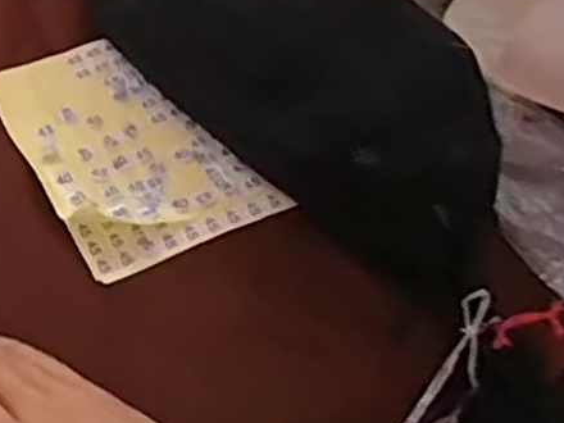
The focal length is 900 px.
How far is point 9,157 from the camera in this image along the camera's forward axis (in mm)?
536

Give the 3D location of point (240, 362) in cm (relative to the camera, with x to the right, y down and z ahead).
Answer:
(-2.4, 8.0, 49.3)

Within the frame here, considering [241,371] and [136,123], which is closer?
[241,371]

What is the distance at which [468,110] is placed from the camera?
53.9 cm

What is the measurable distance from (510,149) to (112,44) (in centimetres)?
25.6

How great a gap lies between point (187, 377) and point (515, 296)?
7.47 inches

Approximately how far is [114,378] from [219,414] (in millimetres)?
56

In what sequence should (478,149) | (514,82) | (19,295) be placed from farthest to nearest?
(514,82)
(478,149)
(19,295)

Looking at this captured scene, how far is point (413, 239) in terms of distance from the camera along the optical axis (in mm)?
530

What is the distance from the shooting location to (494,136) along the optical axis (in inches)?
21.64

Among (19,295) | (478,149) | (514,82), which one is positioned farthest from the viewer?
(514,82)

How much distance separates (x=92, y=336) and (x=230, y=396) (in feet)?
0.26

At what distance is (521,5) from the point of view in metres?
0.63

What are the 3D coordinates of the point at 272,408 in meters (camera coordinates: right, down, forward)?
(-0.007, 0.100, 0.480)

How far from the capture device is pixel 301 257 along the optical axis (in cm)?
53.7

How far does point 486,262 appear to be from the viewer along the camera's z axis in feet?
1.76

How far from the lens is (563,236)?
0.55 meters

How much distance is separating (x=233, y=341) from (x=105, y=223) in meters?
0.10

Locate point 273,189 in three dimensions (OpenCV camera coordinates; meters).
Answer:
(-0.006, -0.014, 0.554)

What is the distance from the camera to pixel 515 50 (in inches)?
23.88

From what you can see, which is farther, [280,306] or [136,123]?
[136,123]

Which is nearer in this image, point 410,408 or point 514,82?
point 410,408

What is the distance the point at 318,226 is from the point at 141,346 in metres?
0.13
